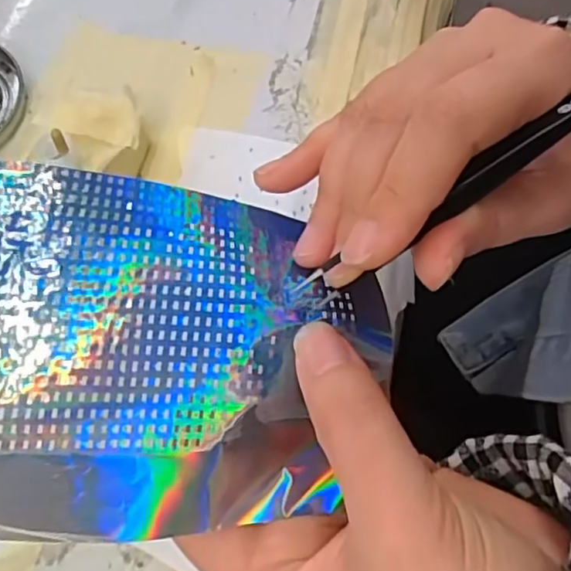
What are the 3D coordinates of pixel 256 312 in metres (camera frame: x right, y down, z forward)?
(-0.008, 0.006, 0.172)

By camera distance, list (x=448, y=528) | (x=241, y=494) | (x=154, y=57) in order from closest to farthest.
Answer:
1. (x=448, y=528)
2. (x=241, y=494)
3. (x=154, y=57)

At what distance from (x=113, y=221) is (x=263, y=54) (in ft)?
0.58

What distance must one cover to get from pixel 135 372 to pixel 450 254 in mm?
87

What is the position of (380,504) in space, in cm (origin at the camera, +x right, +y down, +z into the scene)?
(2.3, 5.1, 15.2)

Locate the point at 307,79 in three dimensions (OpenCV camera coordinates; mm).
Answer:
(11, -106, 304)

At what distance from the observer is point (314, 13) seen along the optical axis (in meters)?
0.32

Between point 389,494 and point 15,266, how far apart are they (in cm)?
10.9

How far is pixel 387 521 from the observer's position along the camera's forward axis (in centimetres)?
15.0

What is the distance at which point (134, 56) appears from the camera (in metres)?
0.32

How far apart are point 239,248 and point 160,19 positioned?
20.7 cm

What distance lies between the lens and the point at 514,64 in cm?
15.3

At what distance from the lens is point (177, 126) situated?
0.30 m

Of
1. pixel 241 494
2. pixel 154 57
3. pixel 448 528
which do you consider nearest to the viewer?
pixel 448 528

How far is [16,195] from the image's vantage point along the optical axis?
16.7 centimetres

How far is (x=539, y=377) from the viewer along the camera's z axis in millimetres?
314

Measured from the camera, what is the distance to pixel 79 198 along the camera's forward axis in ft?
0.56

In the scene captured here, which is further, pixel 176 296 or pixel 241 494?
pixel 241 494

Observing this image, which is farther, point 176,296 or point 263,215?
point 263,215

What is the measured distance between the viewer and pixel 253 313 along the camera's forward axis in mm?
172

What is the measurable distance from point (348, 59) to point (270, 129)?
0.06m

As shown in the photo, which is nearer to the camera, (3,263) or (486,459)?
(3,263)

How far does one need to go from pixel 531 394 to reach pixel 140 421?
222 mm
